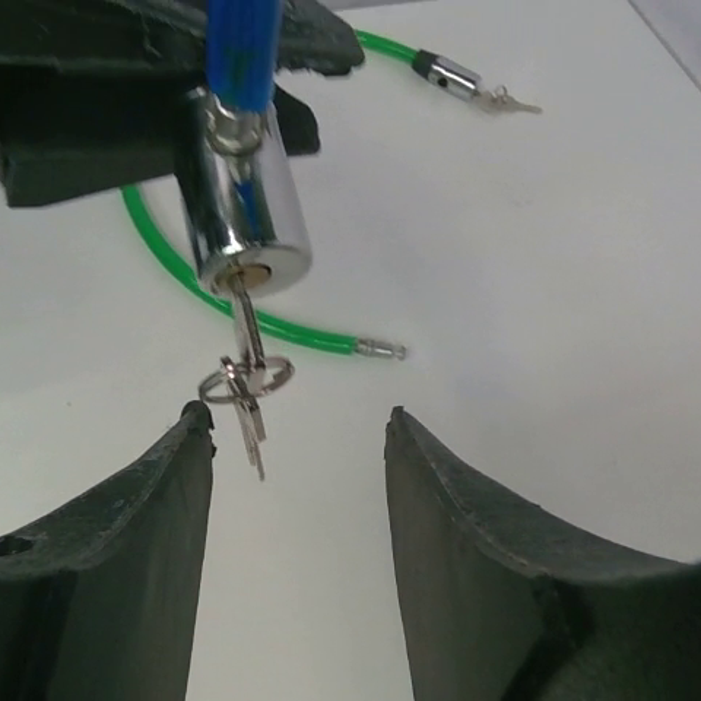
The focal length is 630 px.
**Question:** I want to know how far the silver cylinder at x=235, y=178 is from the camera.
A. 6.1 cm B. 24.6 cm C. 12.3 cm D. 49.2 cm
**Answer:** C

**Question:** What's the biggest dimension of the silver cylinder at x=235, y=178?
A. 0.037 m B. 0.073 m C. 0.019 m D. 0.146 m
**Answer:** A

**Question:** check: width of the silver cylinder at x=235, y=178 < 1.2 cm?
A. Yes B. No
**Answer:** B

